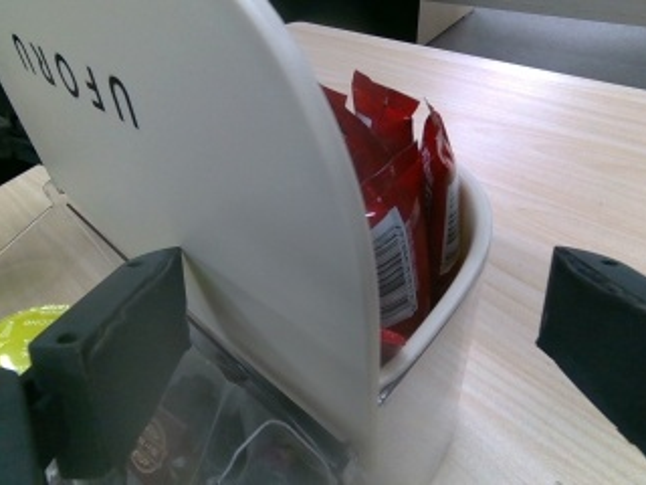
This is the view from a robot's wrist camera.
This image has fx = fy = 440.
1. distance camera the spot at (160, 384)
79 millimetres.
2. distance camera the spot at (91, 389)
61 millimetres.
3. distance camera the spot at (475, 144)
348 millimetres.
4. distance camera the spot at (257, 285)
73 millimetres.
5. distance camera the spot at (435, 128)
106 millimetres.
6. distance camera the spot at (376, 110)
119 millimetres.
